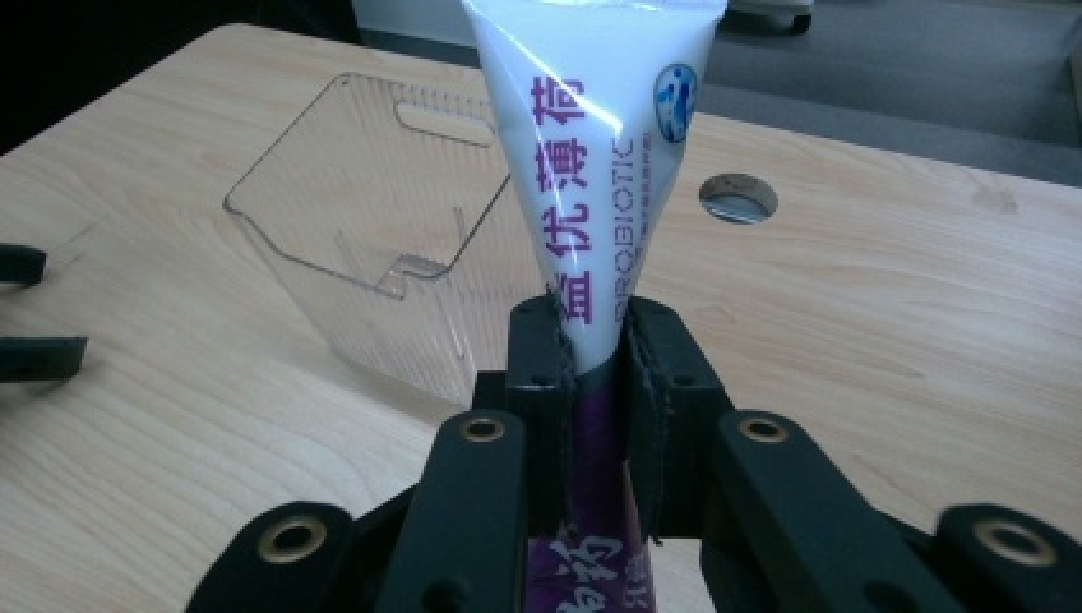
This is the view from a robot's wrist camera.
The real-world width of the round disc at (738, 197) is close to 4.9 cm.
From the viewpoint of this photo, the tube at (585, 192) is 7.8 cm away.
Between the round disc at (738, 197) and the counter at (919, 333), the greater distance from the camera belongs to the round disc.
